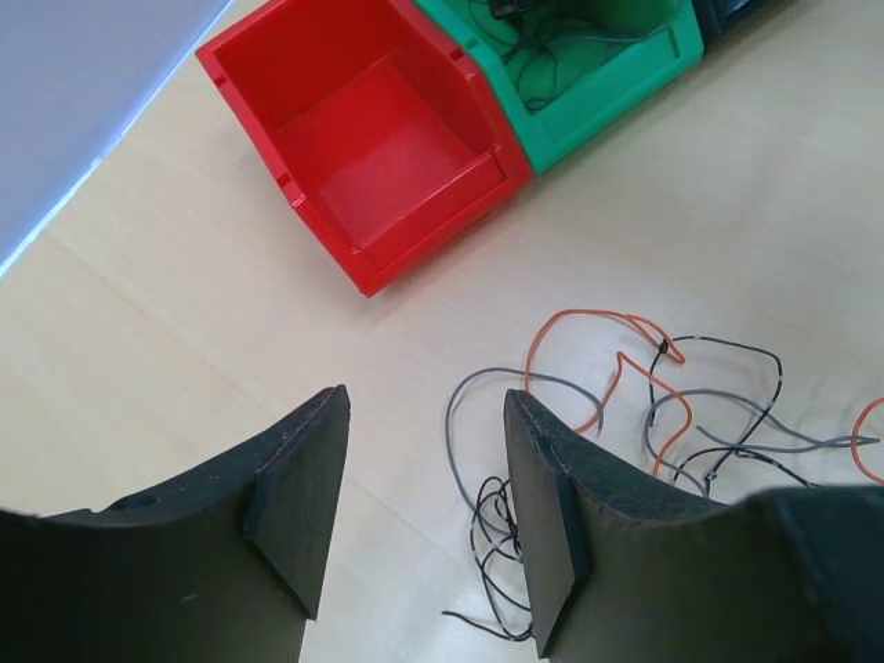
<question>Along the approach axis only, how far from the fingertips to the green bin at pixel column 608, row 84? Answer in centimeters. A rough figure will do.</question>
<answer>22</answer>
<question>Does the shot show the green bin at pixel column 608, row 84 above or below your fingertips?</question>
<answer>above</answer>
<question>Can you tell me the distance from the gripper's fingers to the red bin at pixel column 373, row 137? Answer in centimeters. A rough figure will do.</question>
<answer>28</answer>
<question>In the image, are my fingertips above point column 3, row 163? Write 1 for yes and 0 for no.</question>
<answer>0</answer>
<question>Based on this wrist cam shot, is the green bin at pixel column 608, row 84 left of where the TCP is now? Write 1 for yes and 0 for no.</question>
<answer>0</answer>
